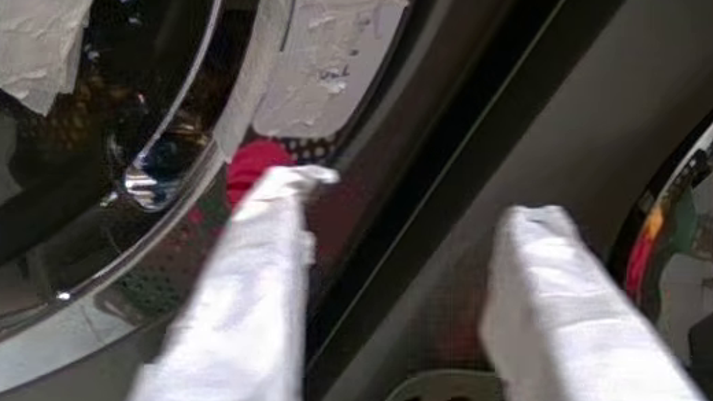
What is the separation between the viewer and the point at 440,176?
1.547ft

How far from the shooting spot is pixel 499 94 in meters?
0.431

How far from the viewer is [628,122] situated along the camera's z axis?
436mm

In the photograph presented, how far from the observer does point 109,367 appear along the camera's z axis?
48.6 centimetres

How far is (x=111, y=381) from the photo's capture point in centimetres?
50.6

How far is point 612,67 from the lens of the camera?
404mm

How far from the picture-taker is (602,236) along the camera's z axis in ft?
1.666

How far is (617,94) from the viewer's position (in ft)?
1.371
